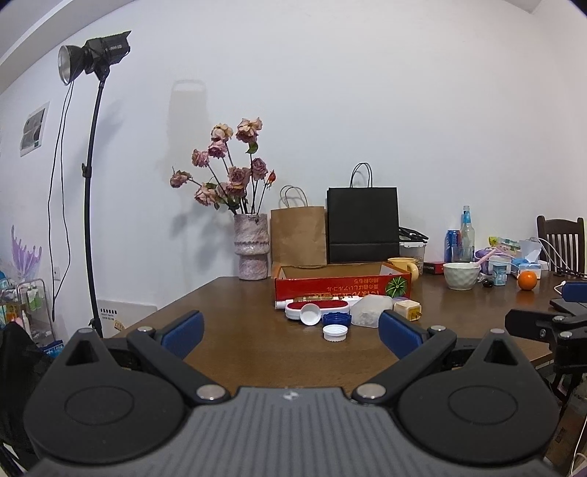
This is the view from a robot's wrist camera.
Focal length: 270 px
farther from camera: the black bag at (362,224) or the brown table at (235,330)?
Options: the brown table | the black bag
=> the black bag
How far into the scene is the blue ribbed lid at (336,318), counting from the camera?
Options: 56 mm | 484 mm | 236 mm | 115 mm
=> 484 mm
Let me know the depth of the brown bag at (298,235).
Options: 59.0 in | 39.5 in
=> 39.5 in
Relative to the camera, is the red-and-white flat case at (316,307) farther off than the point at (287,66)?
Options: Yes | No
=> No
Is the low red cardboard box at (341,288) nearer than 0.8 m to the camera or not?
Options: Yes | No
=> Yes
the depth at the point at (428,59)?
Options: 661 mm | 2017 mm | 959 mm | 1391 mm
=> 959 mm
